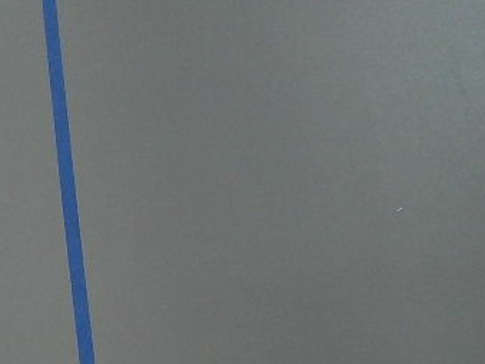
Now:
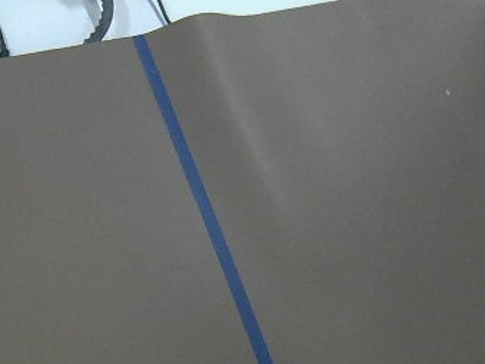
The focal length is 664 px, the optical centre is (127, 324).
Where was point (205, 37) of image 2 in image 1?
out of view
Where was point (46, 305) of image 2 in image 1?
[452, 96]
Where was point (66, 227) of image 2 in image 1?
[477, 22]
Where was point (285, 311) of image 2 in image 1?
out of view
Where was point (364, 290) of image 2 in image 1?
out of view
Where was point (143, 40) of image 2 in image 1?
out of view
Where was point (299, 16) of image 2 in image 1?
out of view
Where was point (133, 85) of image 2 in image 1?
out of view
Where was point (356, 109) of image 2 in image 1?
out of view
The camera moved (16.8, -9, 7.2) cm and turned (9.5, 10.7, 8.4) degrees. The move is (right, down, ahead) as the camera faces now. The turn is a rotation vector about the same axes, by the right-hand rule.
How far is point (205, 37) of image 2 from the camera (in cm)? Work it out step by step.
In image 1: out of view, so can't triangulate
Estimated depth ≈ 52.8 cm
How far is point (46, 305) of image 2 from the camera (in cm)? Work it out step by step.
In image 1: (452, 96)
Lens distortion: small
Without the rotation = (452, 96) rotated by (-9.5, -10.7, -8.4) degrees = (275, 192)
Shift in x = 275 − 46 = 229 px
Pixels from centre = 275 − 127 = 148 px
Depth = (focal length × move right − pixels from centre × move ahead) / shift = (664 × 16.8 − 148 × 7.2) / 229 = (11155.2 − 1065.6) / 229 = 10089.6 / 229 = 44.1 cm
